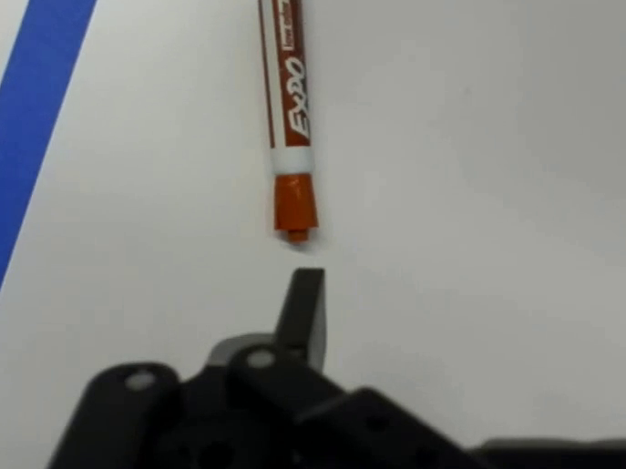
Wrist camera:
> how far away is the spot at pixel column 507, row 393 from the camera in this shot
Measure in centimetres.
Approximately 30.8 cm.
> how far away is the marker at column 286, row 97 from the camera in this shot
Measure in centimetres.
Approximately 27.6 cm.
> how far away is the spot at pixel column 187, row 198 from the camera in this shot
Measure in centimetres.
Approximately 28.6 cm.
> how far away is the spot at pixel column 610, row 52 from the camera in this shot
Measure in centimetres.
Approximately 30.7 cm.
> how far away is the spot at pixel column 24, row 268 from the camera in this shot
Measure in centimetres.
Approximately 27.9 cm.
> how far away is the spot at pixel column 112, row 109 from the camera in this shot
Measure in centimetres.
Approximately 28.1 cm.
